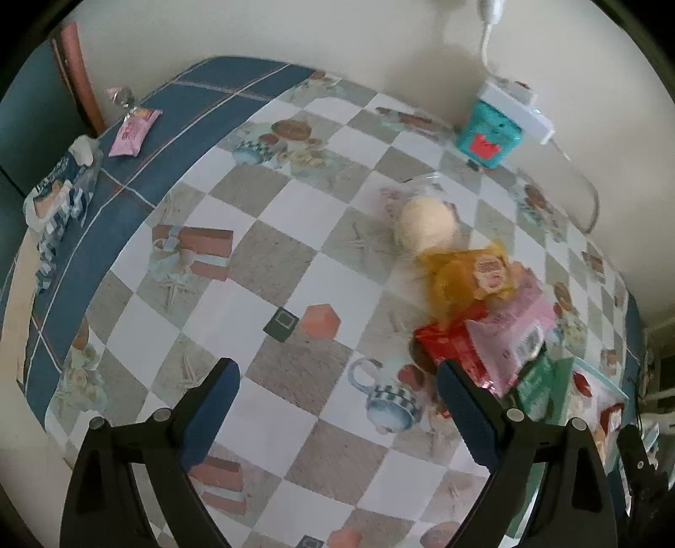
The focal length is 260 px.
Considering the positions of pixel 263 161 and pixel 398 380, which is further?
pixel 263 161

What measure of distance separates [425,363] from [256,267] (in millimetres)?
167

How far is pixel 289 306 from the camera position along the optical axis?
207 mm

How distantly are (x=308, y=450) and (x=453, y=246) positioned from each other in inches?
9.33

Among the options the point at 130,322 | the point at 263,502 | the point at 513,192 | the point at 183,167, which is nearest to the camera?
the point at 263,502

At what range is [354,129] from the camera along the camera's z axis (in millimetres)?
289

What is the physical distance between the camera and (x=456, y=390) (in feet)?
0.292

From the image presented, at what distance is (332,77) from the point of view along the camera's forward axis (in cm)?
32.7

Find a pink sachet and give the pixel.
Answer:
(133, 130)

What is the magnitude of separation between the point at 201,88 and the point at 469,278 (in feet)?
1.585

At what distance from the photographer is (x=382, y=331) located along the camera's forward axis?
212 mm

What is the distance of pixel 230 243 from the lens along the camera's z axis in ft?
0.709

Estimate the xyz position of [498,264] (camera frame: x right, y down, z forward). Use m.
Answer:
(0.143, -0.022, 0.197)

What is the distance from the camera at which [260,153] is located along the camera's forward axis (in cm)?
25.5

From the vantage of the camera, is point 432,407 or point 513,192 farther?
point 513,192

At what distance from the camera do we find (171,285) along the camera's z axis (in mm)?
195

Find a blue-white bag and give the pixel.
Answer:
(58,197)

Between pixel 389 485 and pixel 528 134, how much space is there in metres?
0.500

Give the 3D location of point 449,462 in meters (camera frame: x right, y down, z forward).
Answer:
(0.102, 0.156, 0.181)
